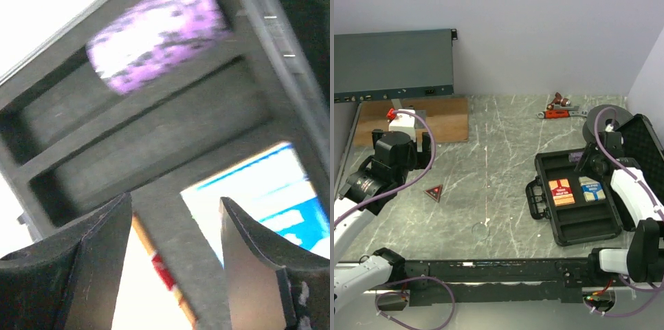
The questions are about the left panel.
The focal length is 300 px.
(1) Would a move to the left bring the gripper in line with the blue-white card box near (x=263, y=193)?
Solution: No.
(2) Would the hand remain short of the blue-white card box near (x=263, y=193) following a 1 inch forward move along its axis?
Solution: No.
